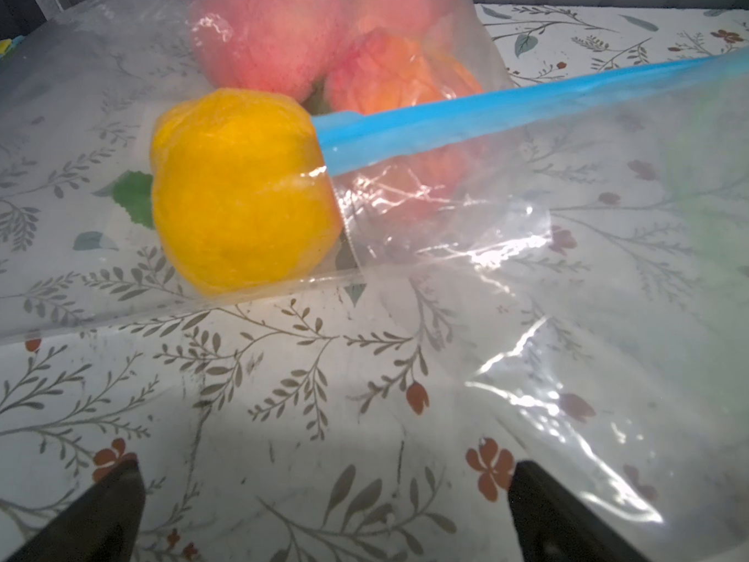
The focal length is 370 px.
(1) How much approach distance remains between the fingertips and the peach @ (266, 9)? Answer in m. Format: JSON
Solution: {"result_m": 0.108}
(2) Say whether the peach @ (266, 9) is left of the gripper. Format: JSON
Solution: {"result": true}
